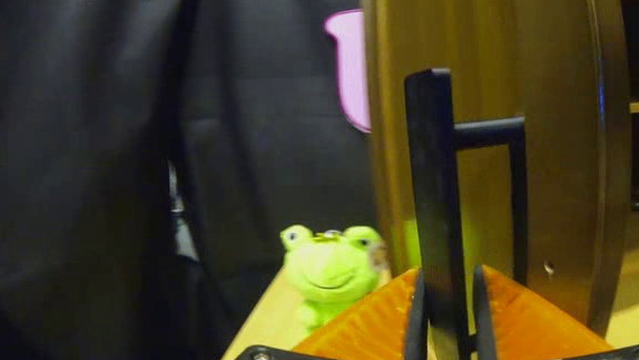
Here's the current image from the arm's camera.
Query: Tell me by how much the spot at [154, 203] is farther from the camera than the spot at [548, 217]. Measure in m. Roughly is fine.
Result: 0.47 m
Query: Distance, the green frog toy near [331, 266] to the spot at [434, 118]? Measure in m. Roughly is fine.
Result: 0.37 m
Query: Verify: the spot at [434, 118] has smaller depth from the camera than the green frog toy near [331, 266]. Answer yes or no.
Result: Yes
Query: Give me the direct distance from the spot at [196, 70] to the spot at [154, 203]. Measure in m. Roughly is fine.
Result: 0.29 m
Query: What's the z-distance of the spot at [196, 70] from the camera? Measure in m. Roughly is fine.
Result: 0.66 m
